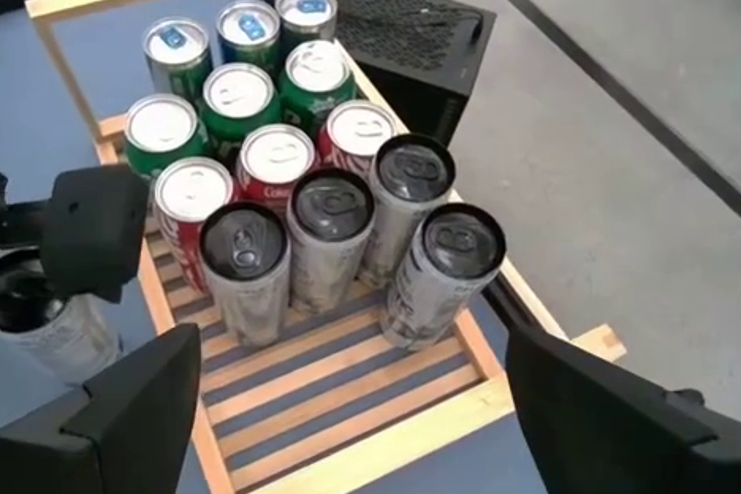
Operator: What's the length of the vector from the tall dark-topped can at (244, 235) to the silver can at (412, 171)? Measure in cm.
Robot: 11.8 cm
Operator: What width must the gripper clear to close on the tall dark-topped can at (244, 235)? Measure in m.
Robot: 0.052 m
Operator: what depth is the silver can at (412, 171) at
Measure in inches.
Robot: 13.3 in
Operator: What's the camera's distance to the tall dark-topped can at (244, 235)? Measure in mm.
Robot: 314 mm
